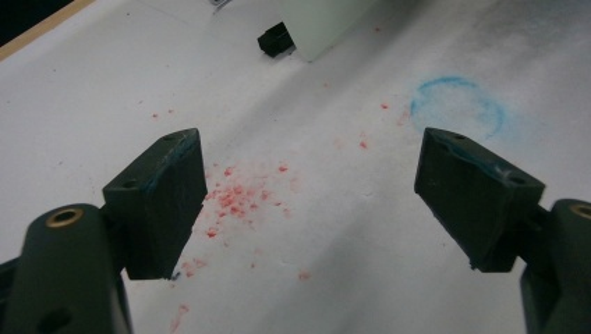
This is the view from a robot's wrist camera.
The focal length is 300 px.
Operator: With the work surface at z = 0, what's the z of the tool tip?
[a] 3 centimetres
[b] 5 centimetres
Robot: b
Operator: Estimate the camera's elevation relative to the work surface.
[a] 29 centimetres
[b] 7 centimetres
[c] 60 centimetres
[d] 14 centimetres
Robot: d
